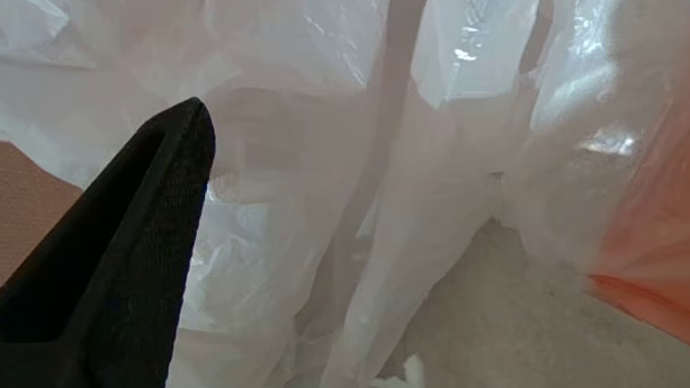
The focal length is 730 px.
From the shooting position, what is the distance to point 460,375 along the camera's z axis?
0.986 feet

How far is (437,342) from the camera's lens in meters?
0.30

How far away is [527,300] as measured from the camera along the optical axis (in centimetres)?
25.9

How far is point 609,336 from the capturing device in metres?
0.24

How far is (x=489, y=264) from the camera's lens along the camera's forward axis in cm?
26.4

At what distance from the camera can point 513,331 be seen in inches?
10.62
